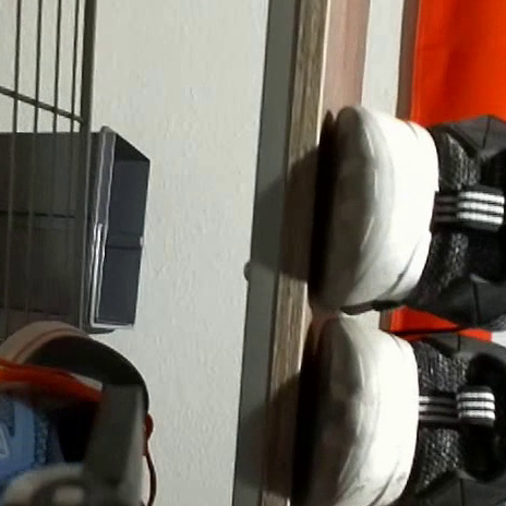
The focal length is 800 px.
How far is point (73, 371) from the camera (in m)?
0.521
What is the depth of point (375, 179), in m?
0.300
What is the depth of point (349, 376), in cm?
31.5
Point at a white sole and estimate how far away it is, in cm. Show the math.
Pixel: (365, 362)
Edges: (314, 421), (416, 428)
Size in pixels = sqrt((416 - 314)**2 + (428 - 421)**2) = 102 px
Real size ~ 4.0 cm
Depth = focal length * real size / size in pixels = 800 * 4.0 / 102 = 31.4 cm
